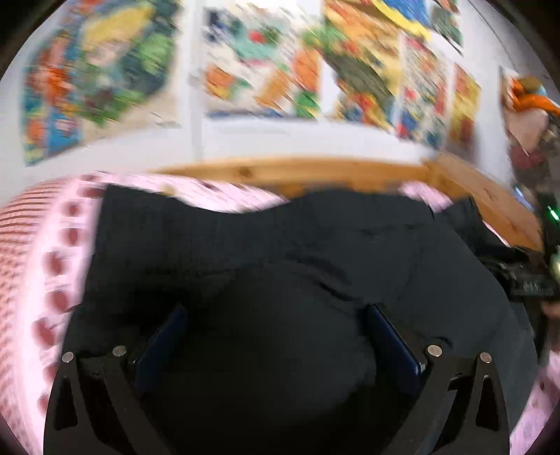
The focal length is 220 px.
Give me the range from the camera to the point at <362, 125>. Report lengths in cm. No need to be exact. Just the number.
49

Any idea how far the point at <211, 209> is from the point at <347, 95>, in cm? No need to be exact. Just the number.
47

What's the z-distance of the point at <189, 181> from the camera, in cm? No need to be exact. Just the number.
21

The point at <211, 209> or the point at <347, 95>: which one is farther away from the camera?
point at <347, 95>

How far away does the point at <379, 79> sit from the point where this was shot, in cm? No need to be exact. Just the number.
41

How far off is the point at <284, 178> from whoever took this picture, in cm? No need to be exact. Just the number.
46

